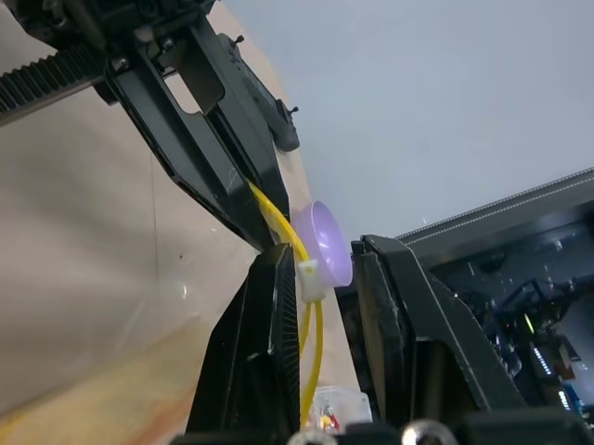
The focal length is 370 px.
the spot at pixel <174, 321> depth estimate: 25.4 centimetres.
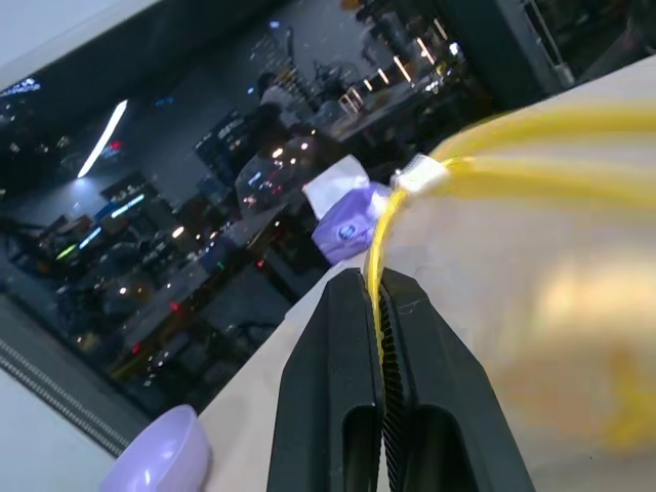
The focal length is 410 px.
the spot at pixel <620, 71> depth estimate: 51.6 centimetres.
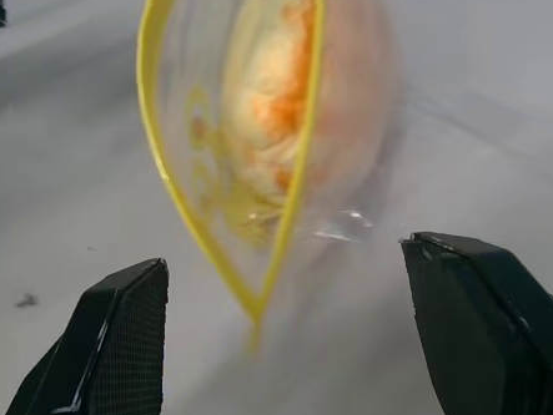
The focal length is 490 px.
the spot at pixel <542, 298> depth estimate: 6.8 centimetres.
